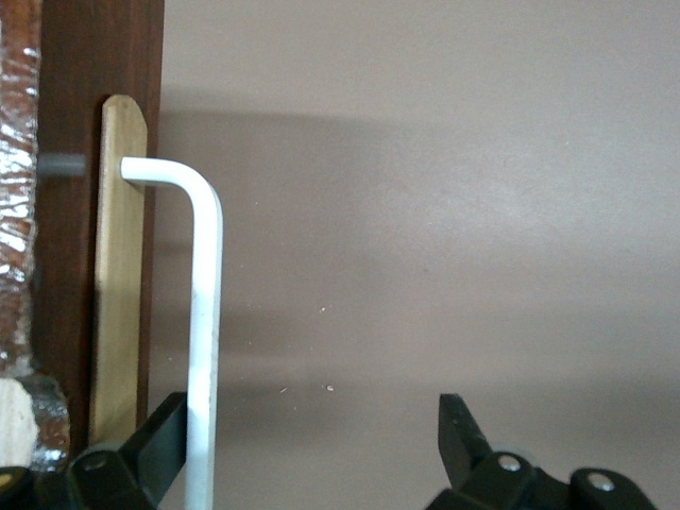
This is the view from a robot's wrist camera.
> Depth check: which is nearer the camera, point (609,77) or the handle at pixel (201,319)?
handle at pixel (201,319)
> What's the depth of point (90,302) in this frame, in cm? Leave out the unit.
12.9
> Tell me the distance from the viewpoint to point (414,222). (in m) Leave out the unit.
0.289
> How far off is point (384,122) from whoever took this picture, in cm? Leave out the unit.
28.8
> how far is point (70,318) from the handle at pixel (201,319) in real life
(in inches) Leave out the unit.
1.4
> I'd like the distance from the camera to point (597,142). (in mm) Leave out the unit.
294
